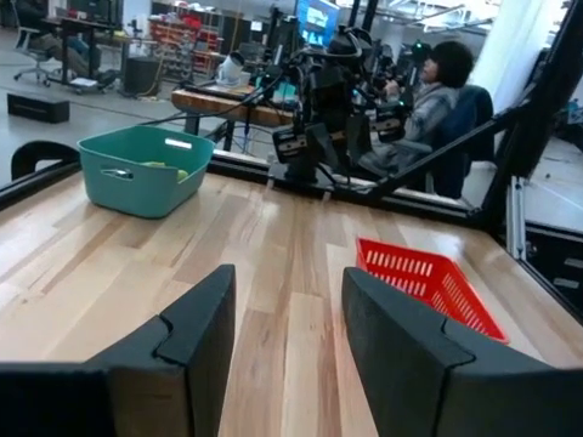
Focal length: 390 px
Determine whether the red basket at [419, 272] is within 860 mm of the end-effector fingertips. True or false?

true

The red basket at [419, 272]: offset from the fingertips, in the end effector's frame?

right 168 mm; down 141 mm; forward 286 mm

